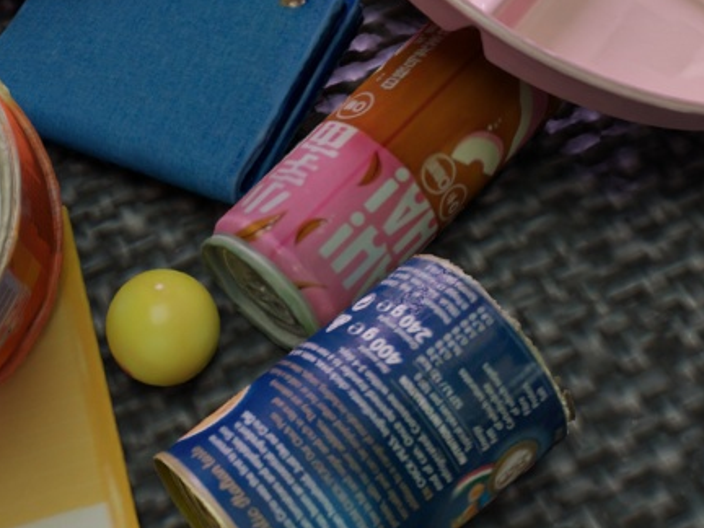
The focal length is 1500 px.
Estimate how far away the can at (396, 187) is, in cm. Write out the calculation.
Edges: (239, 309), (497, 67)
Actual size ≈ 12.8 cm
Size in the image = √((497 − 239)² + (309 − 67)²) = 354 px
Distance = focal length × actual size ÷ size in the image = 1500 × 12.8 ÷ 354 = 54.2 cm
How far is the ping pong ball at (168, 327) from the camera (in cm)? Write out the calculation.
Edges: (161, 268), (161, 387)
Actual size ≈ 4.2 cm
Size in the image = 387 − 268 = 119 px
Distance = focal length × actual size ÷ size in the image = 1500 × 4.2 ÷ 119 = 52.9 cm
